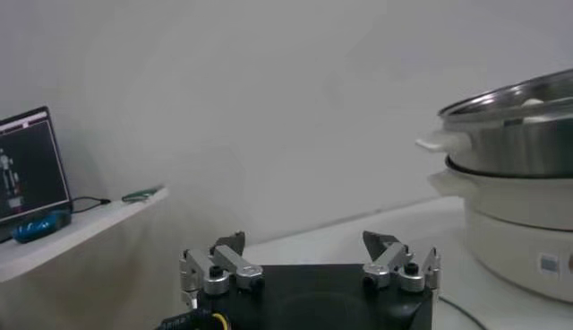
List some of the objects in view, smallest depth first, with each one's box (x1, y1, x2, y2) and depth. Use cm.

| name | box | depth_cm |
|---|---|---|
| white electric steamer pot | [416, 70, 573, 302] | 29.9 |
| blue computer mouse | [12, 211, 71, 243] | 43.2 |
| green object | [122, 185, 164, 203] | 54.4 |
| black laptop | [0, 107, 71, 241] | 67.3 |

